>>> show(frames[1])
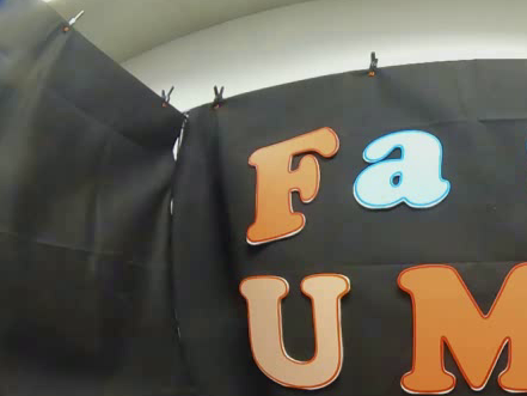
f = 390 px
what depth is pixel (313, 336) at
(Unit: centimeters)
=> 87.5 cm
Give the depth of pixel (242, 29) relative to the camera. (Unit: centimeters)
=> 173.0 cm
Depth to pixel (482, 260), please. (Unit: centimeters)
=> 67.8 cm
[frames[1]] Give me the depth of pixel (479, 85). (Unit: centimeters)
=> 84.3 cm
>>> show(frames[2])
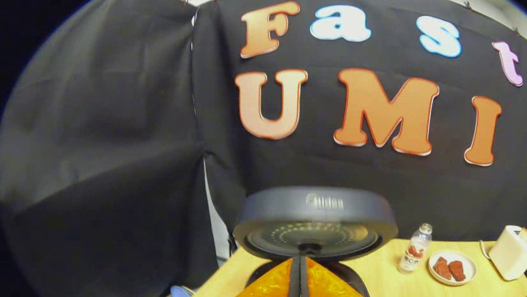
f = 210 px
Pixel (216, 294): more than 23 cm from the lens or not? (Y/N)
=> Y
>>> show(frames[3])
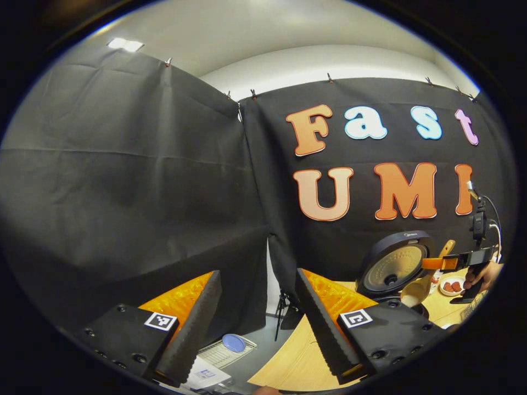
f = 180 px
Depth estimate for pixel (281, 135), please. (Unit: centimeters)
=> 104.1 cm
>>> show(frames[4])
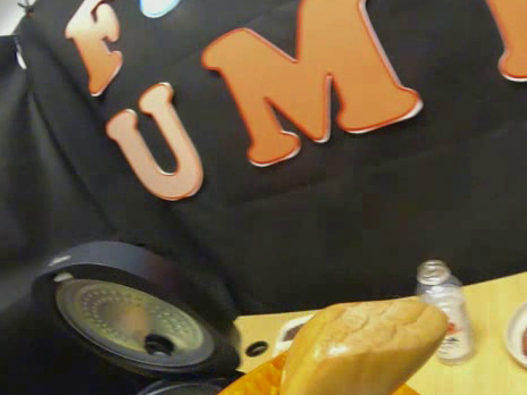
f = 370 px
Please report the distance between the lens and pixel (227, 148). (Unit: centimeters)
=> 77.3 cm
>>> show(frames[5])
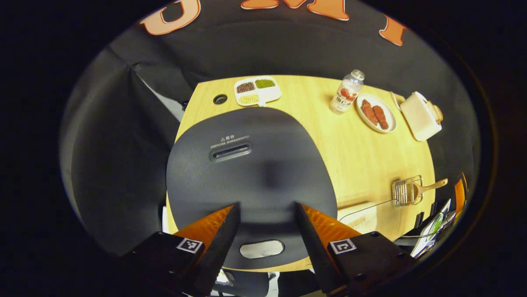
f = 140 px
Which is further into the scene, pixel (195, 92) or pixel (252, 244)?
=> pixel (195, 92)
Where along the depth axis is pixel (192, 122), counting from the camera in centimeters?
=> 46.0 cm
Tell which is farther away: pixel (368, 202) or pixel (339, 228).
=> pixel (368, 202)
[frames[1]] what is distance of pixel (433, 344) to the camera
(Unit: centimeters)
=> 67.6 cm
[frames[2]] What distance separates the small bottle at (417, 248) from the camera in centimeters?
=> 37.8 cm
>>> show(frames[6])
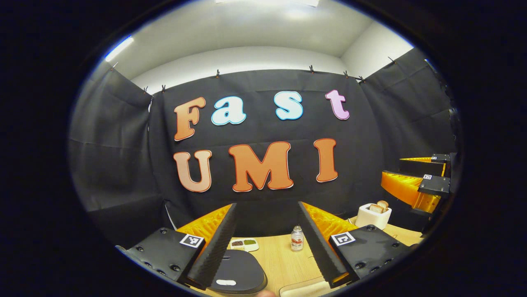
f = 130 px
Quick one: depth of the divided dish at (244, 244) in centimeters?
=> 59.2 cm
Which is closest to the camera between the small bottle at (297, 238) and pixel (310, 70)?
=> the small bottle at (297, 238)
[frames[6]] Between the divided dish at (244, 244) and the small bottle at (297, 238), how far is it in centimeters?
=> 34.6 cm
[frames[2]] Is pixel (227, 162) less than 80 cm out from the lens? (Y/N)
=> N
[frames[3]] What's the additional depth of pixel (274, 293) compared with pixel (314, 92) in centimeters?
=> 27.2 cm
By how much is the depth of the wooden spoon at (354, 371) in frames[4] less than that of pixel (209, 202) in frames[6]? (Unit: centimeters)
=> 70.6 cm
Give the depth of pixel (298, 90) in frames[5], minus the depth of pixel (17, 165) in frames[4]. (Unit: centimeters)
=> -52.5 cm
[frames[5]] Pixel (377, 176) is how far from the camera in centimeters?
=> 32.3 cm
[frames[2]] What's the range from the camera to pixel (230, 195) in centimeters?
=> 109.8 cm
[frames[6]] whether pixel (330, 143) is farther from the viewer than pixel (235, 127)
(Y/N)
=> N
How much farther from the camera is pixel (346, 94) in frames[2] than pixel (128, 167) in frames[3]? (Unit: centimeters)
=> 29.0 cm
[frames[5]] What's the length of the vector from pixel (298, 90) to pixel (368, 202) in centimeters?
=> 49.3 cm
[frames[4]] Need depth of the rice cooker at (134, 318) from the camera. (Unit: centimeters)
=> 39.9 cm
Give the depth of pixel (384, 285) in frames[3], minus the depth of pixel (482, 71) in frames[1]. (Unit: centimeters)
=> -49.1 cm
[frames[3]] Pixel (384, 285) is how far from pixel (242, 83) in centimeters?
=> 177.2 cm
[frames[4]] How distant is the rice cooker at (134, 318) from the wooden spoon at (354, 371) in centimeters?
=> 38.8 cm
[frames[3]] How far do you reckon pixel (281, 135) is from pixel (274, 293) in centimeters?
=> 128.2 cm
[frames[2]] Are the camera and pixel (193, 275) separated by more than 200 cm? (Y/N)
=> N
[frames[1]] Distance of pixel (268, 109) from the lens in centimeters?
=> 123.3 cm
